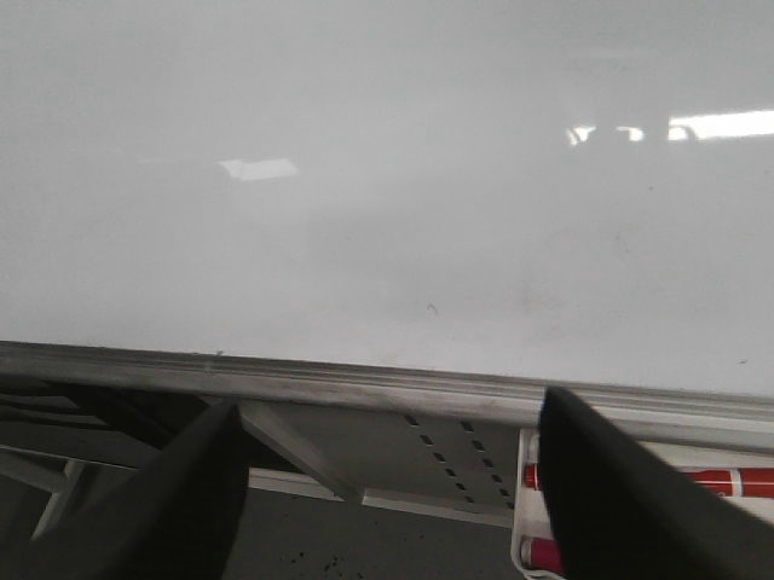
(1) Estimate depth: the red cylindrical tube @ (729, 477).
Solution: Maybe 0.201m.
